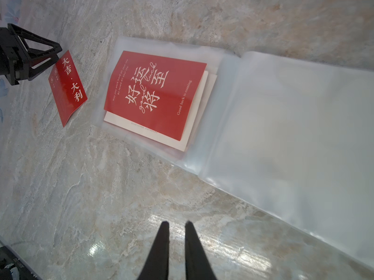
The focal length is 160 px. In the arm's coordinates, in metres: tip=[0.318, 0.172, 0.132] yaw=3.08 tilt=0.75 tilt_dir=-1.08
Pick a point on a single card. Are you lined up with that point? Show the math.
Single card: pixel (68, 87)
Where the gripper would land if lowered vertically: (222, 196)
Error right in the image ≈ -0.369 m
Error up in the image ≈ 0.216 m
Image right, in the arm's axes = (cos(yaw), sin(yaw)) = (cos(3.08), sin(3.08)) = (-0.998, 0.062)
Image up, in the arm's axes = (-sin(yaw), cos(yaw)) = (-0.062, -0.998)
Move = error right × image right + error up × image up = -0.369 × (-0.998, 0.062) + 0.216 × (-0.062, -0.998) = (0.355, -0.238) m
Target = tip + move = (0.318, 0.172) + (0.355, -0.238) = (0.673, -0.066) m
Length of the move = √(0.355² + (-0.238)²) = 0.427 m
Lined up (within 0.02 m)? 0.427 ≥ 0.02, so no
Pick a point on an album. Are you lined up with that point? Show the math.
Album: pixel (304, 121)
Where the gripper would land if lowered vertically: (222, 196)
Error right in the image ≈ 0.090 m
Error up in the image ≈ 0.080 m
Image right, in the arm's axes = (cos(yaw), sin(yaw)) = (cos(3.08), sin(3.08)) = (-0.998, 0.062)
Image up, in the arm's axes = (-sin(yaw), cos(yaw)) = (-0.062, -0.998)
Move = error right × image right + error up × image up = 0.090 × (-0.998, 0.062) + 0.080 × (-0.062, -0.998) = (-0.095, -0.074) m
Target = tip + move = (0.318, 0.172) + (-0.095, -0.074) = (0.223, 0.098) m
Length of the move = √((-0.095)² + (-0.074)²) = 0.120 m
Lined up (within 0.02 m)? 0.120 ≥ 0.02, so no
